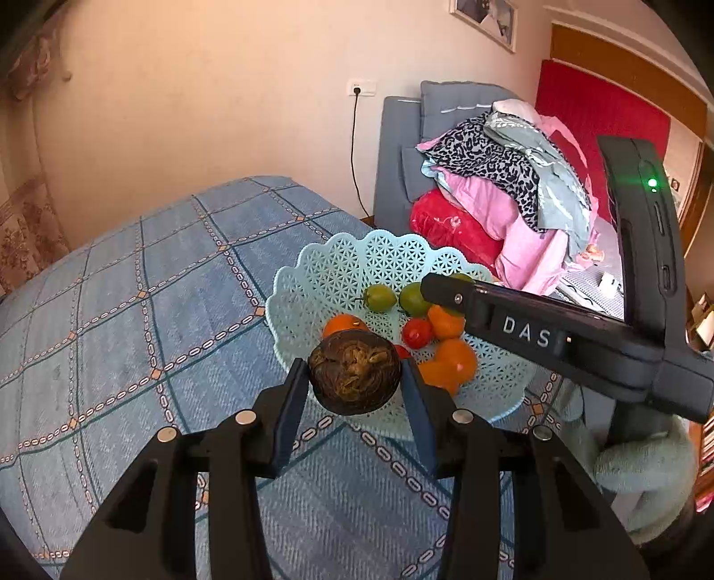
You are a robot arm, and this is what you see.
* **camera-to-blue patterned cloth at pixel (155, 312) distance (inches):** 9.9
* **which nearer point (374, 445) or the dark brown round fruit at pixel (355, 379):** dark brown round fruit at pixel (355, 379)
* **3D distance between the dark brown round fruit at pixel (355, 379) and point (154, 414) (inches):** 8.0
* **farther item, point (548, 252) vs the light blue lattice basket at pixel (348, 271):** point (548, 252)
